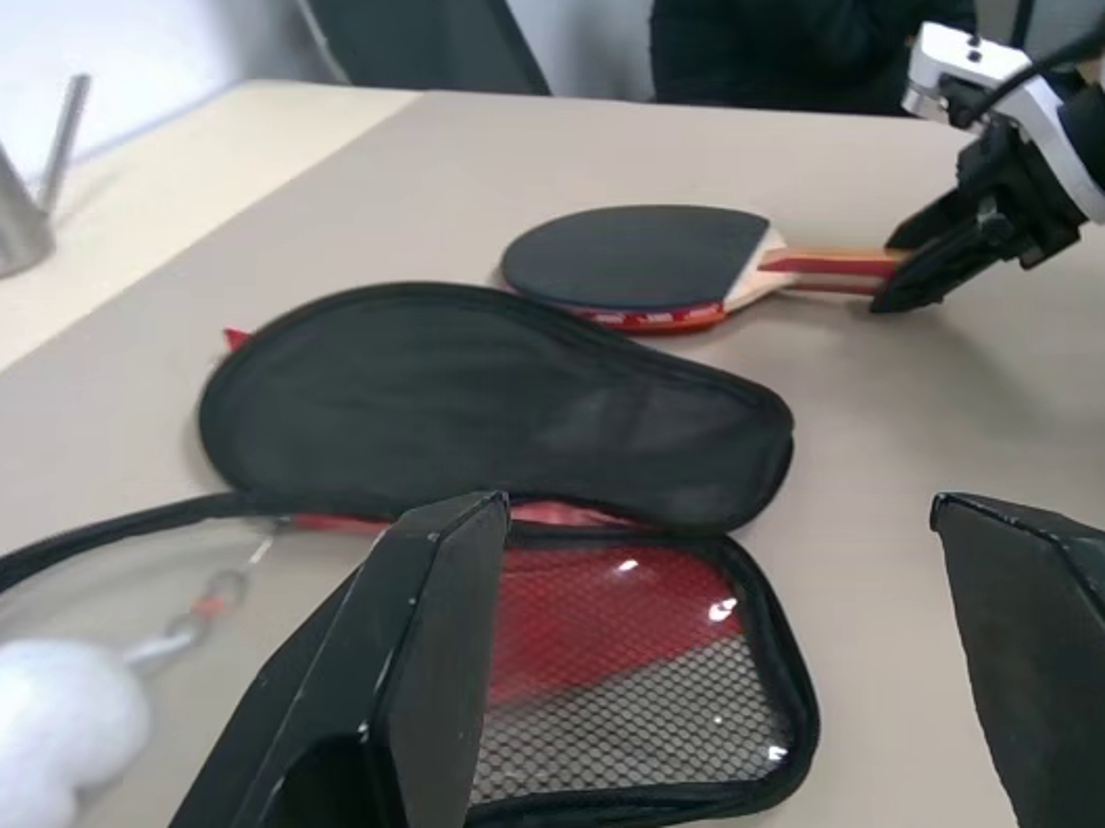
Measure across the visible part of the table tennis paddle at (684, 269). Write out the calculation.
Real size ≈ 21.3 cm
Endpoints: (501, 269), (895, 269)
Apparent size = 895 − 501 = 394 px
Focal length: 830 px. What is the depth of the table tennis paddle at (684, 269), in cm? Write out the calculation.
Depth = focal length × real size ÷ apparent size = 830 × 21.3 ÷ 394 = 44.9 cm
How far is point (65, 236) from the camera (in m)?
0.527
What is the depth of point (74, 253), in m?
0.509
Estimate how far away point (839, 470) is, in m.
0.332
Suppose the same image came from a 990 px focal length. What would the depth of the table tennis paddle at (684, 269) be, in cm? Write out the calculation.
Depth = focal length × real size ÷ apparent size = 990 × 21.3 ÷ 394 = 53.5 cm
